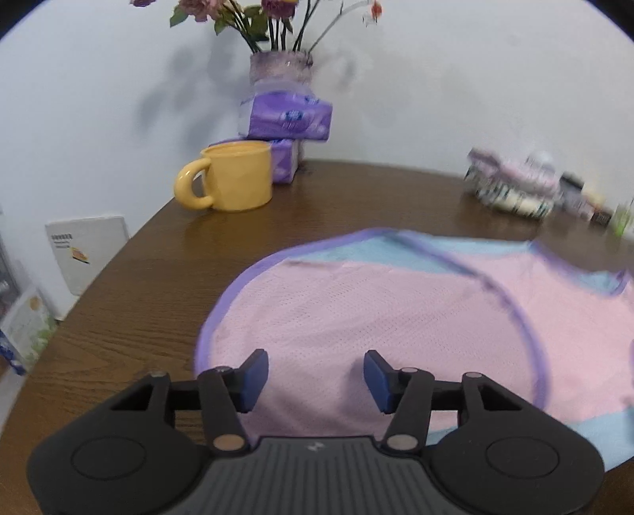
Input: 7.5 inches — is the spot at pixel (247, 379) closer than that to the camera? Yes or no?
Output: yes
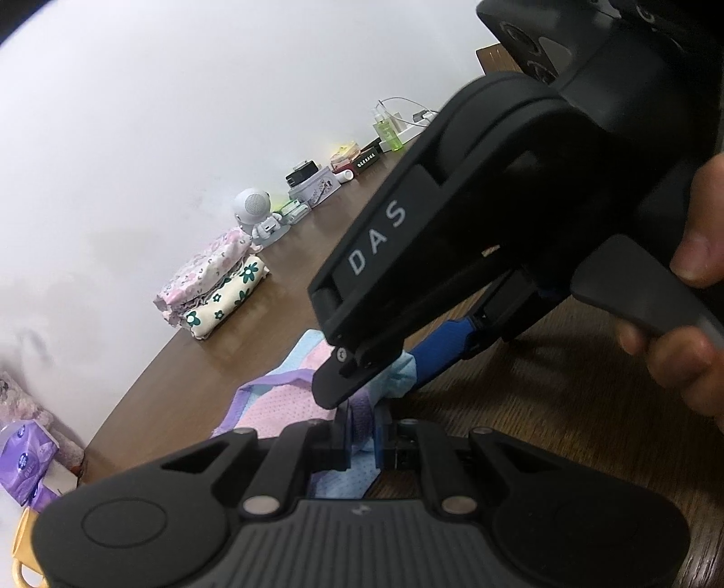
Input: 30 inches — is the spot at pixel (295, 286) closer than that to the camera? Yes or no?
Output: yes
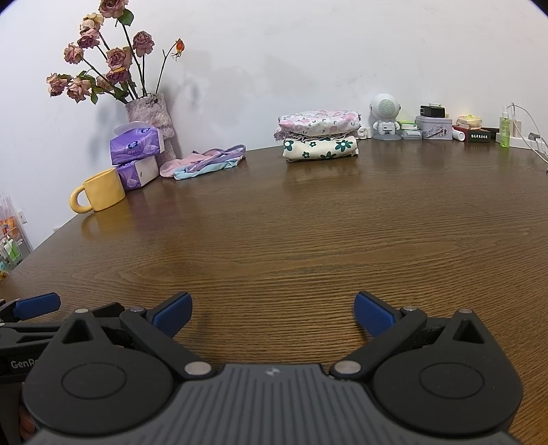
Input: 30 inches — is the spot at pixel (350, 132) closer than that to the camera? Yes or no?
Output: yes
